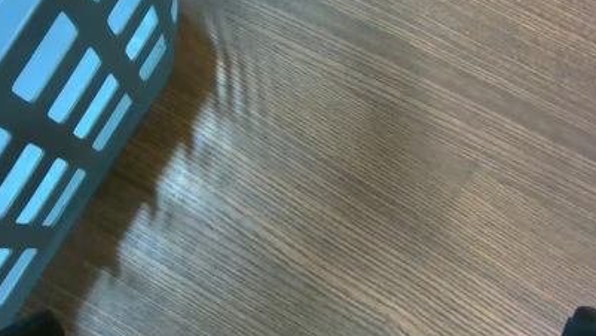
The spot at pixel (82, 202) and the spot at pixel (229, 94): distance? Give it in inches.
3.7
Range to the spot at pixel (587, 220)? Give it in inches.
9.9
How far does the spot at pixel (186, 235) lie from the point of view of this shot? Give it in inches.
9.8
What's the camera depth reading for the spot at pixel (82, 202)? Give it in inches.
9.2
